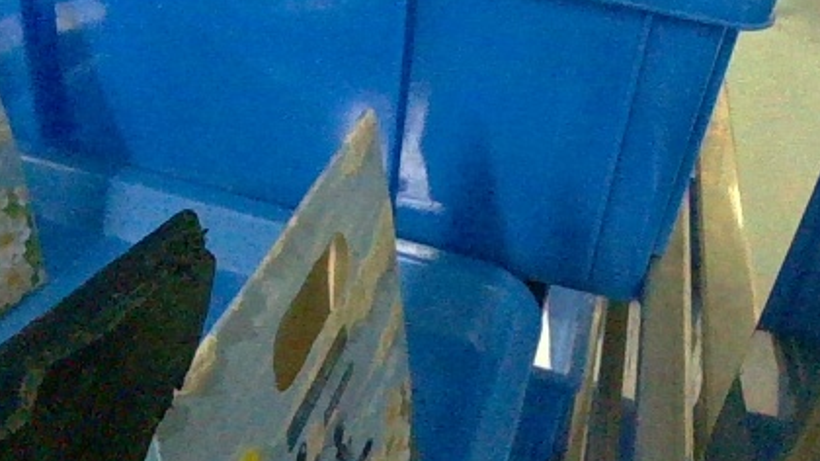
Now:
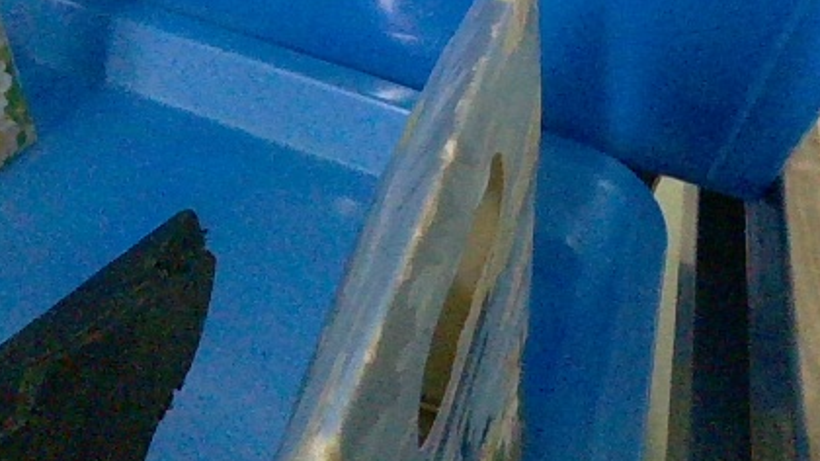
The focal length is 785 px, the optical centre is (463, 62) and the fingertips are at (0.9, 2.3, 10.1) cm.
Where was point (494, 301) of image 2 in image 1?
[356, 340]
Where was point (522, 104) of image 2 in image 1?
[364, 206]
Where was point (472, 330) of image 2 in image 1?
[329, 344]
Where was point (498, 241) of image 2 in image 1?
[350, 293]
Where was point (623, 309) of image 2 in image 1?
[500, 382]
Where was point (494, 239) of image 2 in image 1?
[344, 290]
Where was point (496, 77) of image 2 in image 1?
[335, 185]
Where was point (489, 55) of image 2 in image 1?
[328, 172]
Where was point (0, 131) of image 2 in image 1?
[19, 273]
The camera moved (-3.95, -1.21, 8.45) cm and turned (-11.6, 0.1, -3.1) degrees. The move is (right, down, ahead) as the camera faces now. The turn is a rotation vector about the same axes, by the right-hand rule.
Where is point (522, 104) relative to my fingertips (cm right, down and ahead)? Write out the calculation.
Same point in image 1: (364, 206)
Lens distortion: small
With the camera's turn undone = (364, 206) rotated by (11.6, -0.1, 3.1) degrees = (361, 40)
Shift in x = 361 - 522 = -161 px
Pixels from centre = 361 - 463 = -102 px
Depth = (focal length · move right - pixels from centre · move ahead) / shift = (785 · (-3.95) - (-102) · 8.45) / (-161) = (-3100.75 - (-861.9)) / (-161) = -2238.85 / (-161) = 13.9 cm
Right of the camera = (x - centre x) · depth / focal length = (522 - 463) · 13.9 / 785 = 1.0 cm
Down from the camera = (y - centre y) · depth / focal length = (104 - 62) · 13.9 / 785 = 0.7 cm
Offset = (right, down, depth) - fingertips = (1.0, 0.7, 13.9) - (0.9, 2.3, 10.1) = (0.1, -1.6, 3.8) cm
If I closed now, would that point be between the fingertips? no
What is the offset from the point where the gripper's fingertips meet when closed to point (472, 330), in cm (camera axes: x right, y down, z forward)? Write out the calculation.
Same point in image 1: (329, 344)
Lens distortion: small
With the camera's turn undone = (329, 344) rotated by (11.6, -0.1, 3.1) degrees = (324, 168)
Shift in y = 168 - 330 = -162 px
Pixels from centre = 168 - 62 = 106 px
Depth = (focal length · move down - pixels from centre · move ahead) / shift = (785 · (-1.21) - 106 · 8.45) / (-162) = (-949.85 - 895.7) / (-162) = -1845.55 / (-162) = 11.4 cm
Right of the camera = (x - centre x) · depth / focal length = (472 - 463) · 11.4 / 785 = 0.1 cm
Down from the camera = (y - centre y) · depth / focal length = (330 - 62) · 11.4 / 785 = 3.9 cm
Offset = (right, down, depth) - fingertips = (0.1, 3.9, 11.4) - (0.9, 2.3, 10.1) = (-0.8, 1.6, 1.3) cm
If I closed now, would that point be between the fingertips? no
